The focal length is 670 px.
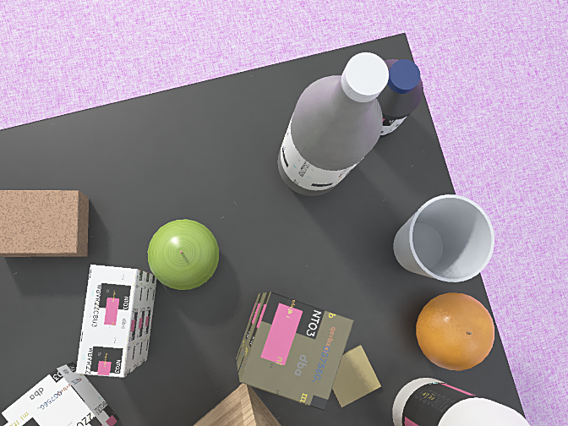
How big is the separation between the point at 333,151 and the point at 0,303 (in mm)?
397

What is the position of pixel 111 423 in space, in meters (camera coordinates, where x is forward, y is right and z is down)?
(0.659, -0.169, 0.207)

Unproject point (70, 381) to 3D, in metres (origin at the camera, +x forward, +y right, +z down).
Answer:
(0.641, -0.203, 0.161)

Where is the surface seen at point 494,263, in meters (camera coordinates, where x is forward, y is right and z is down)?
(1.537, 0.490, 0.117)

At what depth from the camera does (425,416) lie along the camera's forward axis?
2.014 feet

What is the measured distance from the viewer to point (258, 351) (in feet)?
1.682

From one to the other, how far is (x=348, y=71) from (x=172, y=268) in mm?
299

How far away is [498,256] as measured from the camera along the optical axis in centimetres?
154.0

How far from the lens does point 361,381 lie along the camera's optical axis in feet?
2.349

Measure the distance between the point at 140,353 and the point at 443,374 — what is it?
328mm

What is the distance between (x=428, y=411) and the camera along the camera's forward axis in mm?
615

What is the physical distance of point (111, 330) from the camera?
1.809 feet

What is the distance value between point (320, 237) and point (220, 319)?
14.1 cm

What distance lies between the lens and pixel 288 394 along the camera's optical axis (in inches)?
20.10

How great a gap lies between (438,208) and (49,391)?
41.8 cm

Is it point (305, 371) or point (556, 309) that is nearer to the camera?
point (305, 371)

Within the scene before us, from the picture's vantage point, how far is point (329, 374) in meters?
0.515

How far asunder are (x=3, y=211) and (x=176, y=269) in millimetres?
179

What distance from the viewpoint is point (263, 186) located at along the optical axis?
741mm
